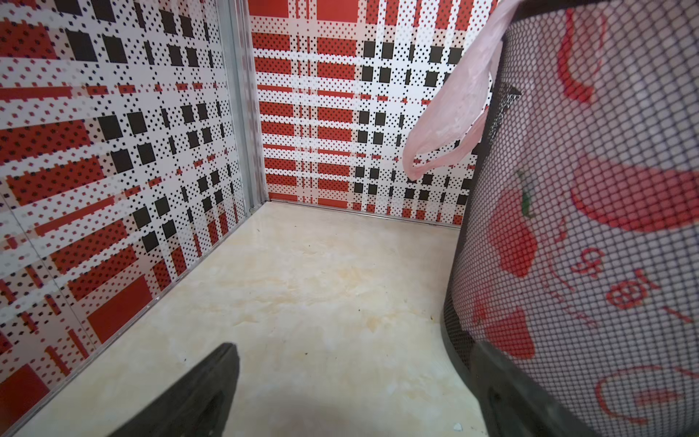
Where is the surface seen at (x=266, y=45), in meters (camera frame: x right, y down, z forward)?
(-0.154, -0.283, 0.435)

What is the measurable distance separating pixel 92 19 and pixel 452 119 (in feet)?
1.144

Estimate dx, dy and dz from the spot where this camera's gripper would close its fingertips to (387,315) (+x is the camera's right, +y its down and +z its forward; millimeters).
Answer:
(40, 59, 193)

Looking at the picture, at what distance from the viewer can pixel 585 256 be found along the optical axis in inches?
5.11

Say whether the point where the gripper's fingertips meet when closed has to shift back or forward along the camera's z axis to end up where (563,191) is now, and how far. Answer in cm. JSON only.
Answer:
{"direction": "forward", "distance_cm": 3.5}

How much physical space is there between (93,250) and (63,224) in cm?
4.0

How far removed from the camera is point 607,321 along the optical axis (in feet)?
0.433

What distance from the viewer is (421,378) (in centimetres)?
22.9

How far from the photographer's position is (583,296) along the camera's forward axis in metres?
0.136

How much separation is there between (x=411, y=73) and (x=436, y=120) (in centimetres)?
30.0

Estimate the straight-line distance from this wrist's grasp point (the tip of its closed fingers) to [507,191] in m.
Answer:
0.138

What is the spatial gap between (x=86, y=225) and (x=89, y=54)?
15.8 centimetres

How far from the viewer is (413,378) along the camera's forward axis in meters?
0.229

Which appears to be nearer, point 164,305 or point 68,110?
point 68,110

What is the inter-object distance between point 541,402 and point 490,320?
5.93 inches

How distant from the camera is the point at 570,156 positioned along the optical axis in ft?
0.410

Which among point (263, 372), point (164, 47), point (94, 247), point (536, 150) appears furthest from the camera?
point (164, 47)

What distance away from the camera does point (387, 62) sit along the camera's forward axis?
41.9 cm

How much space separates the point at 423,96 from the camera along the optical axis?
1.424ft

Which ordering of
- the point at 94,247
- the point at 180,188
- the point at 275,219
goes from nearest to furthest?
the point at 94,247, the point at 180,188, the point at 275,219

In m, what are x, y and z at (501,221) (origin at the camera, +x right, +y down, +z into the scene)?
(0.102, 0.004, 0.170)

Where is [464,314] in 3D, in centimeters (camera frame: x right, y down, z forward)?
(10.4, 8.7, 23.0)

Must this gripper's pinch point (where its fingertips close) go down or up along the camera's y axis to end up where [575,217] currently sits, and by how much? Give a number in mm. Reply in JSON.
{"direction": "up", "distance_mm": 50}

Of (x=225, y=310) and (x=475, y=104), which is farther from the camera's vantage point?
(x=225, y=310)

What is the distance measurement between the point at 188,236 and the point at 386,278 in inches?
12.62

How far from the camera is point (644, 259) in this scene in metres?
0.113

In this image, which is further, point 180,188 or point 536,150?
point 180,188
